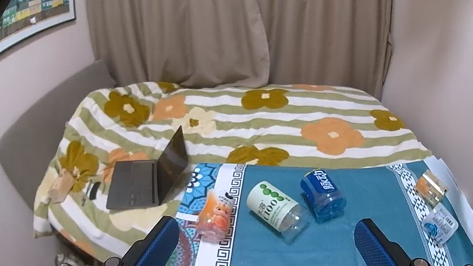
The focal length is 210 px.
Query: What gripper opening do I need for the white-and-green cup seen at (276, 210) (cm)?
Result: 6.5 cm
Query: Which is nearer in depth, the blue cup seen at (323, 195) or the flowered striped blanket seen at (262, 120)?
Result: the blue cup
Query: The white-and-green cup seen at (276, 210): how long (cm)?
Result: 12.2 cm
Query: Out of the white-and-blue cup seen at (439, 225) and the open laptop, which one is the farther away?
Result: the open laptop
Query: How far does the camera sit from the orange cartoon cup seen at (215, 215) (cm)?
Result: 34.3 cm
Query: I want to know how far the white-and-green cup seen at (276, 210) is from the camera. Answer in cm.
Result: 35.3 cm
